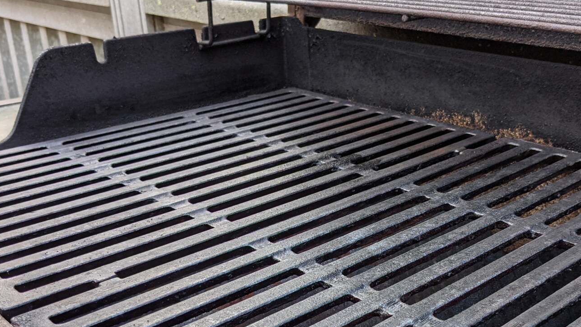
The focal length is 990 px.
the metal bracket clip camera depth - 4.0 feet
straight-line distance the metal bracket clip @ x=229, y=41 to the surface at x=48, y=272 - 1.5 feet
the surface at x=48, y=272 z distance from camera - 2.7 feet
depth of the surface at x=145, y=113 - 3.9 feet
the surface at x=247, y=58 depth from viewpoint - 4.1 feet
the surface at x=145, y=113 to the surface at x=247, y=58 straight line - 0.5 feet
